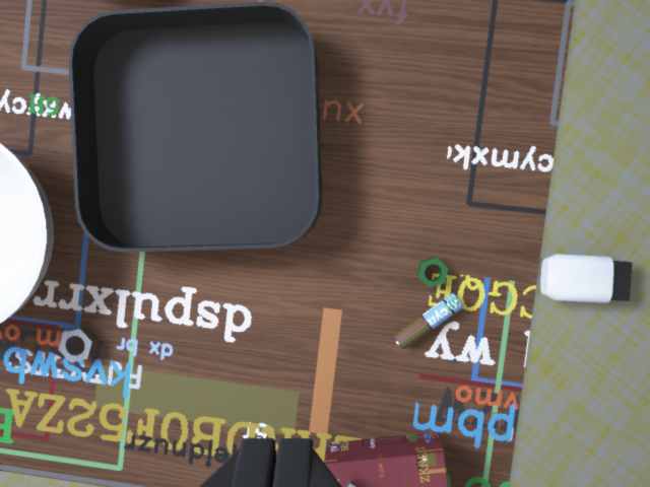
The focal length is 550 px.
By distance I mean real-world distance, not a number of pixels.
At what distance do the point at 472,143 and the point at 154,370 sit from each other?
0.796 ft

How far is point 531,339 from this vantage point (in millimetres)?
332

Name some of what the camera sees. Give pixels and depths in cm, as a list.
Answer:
- nut (437, 280): 32.5 cm
- battery (428, 321): 32.4 cm
- plug (585, 278): 31.3 cm
- tray (196, 128): 33.6 cm

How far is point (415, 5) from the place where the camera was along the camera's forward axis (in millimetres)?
328

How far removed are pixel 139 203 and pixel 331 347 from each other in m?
0.149

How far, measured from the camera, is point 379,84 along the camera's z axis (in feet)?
1.086

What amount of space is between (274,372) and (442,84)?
0.670 ft

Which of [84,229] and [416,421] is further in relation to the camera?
[416,421]

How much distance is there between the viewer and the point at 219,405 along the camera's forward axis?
13.58 inches

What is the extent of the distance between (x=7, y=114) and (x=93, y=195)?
0.080m

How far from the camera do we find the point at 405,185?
13.08 inches

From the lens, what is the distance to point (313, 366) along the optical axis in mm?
340

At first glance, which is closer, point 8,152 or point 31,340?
point 8,152

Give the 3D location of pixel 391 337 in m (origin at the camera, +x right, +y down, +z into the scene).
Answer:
(0.041, 0.058, 0.336)

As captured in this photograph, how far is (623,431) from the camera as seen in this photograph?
1.083 ft

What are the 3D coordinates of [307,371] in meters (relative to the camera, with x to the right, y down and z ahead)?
(-0.011, 0.080, 0.340)

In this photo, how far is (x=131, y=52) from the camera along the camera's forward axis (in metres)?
0.337
